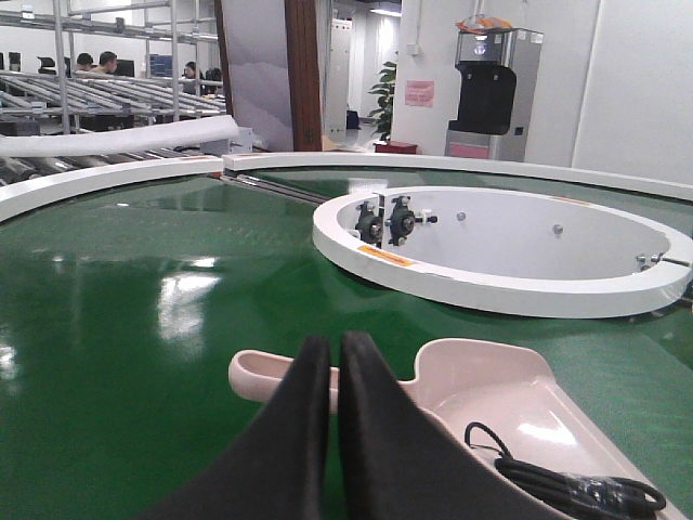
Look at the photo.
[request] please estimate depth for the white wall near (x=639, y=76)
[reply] 325.6 centimeters
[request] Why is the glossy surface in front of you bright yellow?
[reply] It isn't yellow; it's dark green.
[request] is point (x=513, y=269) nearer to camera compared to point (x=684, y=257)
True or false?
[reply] false
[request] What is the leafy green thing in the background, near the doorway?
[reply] A plant.
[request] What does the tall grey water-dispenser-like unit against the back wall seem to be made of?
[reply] Its casing looks like it is made of metal.
